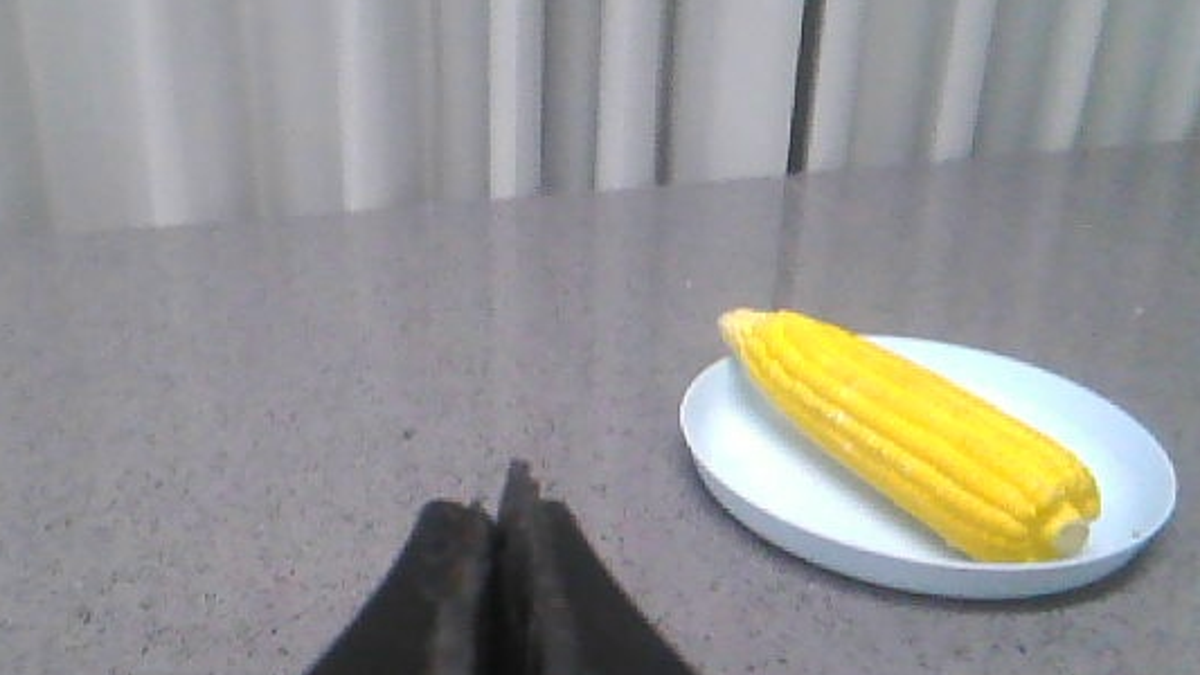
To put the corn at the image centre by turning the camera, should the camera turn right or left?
right
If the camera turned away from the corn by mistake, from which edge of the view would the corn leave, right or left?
right
